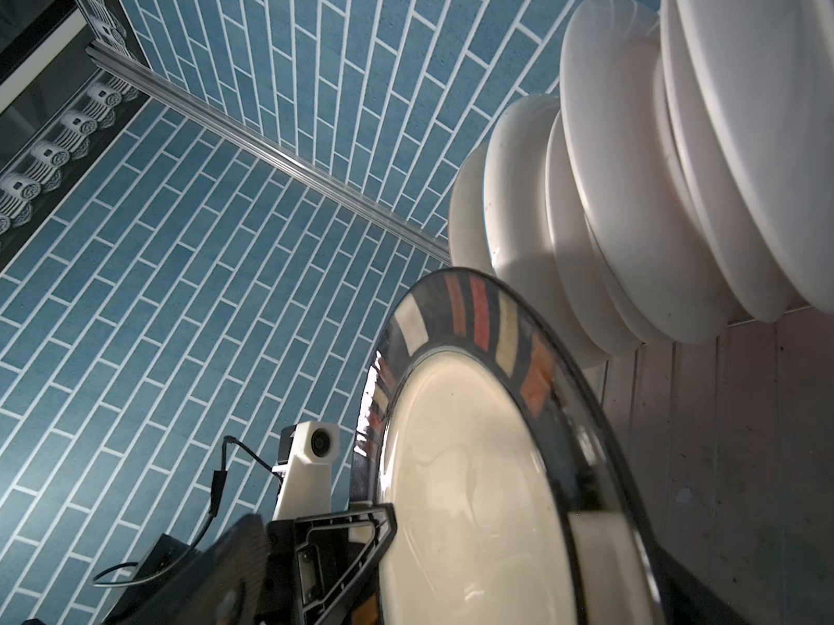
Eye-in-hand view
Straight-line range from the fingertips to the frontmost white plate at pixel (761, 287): 7 inches.
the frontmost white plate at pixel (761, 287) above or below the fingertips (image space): Above.
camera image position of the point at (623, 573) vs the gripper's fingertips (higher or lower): Lower.
